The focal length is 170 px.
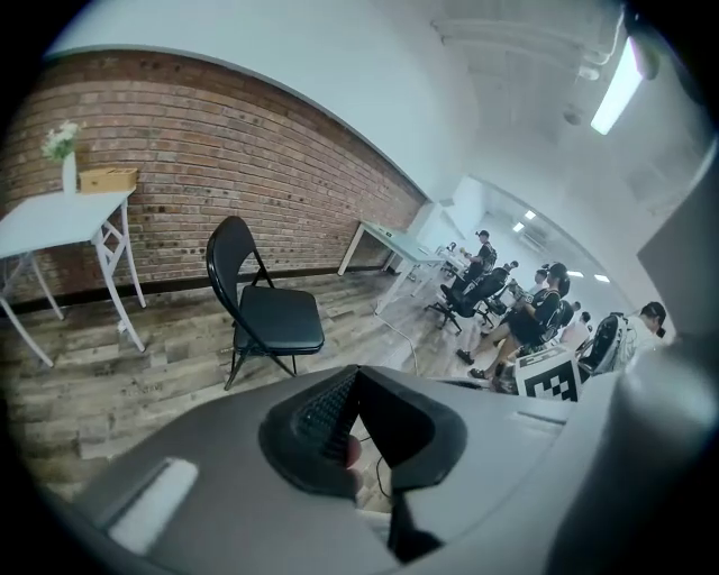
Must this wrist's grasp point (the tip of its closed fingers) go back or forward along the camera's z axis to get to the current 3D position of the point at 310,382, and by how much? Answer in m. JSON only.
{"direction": "back", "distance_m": 0.026}

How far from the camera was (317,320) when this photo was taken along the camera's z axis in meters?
0.83

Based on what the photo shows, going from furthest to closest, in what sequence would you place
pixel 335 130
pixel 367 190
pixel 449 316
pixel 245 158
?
pixel 449 316 → pixel 367 190 → pixel 335 130 → pixel 245 158

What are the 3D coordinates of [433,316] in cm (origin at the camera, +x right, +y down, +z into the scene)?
(110.7, 50.5, 241.6)

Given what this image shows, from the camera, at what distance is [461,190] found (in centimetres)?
230.4

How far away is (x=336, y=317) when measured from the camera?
1516mm

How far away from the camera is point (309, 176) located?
3.697 ft

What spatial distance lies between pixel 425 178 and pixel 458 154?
2.911ft

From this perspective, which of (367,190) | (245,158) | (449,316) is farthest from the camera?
(449,316)

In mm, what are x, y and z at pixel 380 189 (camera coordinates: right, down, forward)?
(223, -1018, 1698)

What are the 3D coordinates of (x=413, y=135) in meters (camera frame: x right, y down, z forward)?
(0.514, -1.402, 1.266)

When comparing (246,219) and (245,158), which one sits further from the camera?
(246,219)

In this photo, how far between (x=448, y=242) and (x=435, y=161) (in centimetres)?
350.3

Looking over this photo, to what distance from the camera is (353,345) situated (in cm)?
133.0

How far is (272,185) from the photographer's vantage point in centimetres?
99.0

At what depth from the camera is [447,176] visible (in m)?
2.16

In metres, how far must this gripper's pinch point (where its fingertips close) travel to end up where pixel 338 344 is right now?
1.25

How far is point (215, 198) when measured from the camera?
780 millimetres

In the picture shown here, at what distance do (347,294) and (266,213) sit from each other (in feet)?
3.79

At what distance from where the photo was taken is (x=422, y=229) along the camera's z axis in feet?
8.66

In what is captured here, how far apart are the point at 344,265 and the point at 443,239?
3369 millimetres

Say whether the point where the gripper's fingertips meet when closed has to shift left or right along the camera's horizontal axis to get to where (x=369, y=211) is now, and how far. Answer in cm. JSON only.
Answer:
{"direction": "right", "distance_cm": 9.7}

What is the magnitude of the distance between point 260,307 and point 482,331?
3.72 metres

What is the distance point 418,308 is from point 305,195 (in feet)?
6.78

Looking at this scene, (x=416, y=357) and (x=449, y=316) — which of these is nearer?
(x=416, y=357)

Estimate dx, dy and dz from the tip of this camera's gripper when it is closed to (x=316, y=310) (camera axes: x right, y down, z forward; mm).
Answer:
(-241, 96, 775)
